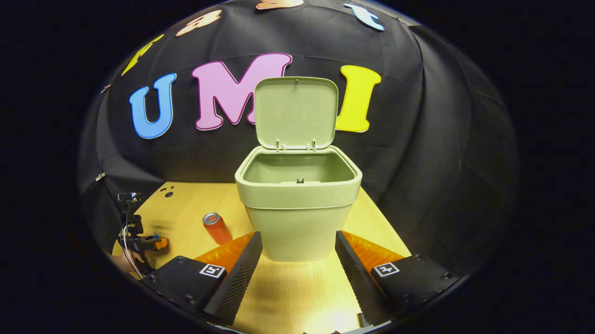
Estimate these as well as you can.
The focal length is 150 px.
camera to the spot at pixel <259, 86> distance pls
Use mm.
=> 276
camera to the spot at pixel <354, 98> distance pls
Use mm.
=> 427
camera to the spot at pixel <173, 145> distance pls
Use mm.
=> 476
camera to the spot at pixel <237, 138> distance pls
Use mm.
=> 503
camera to the spot at pixel <378, 135> distance pls
Use mm.
=> 522
camera to the spot at pixel <285, 281> distance pls
Use mm.
=> 262
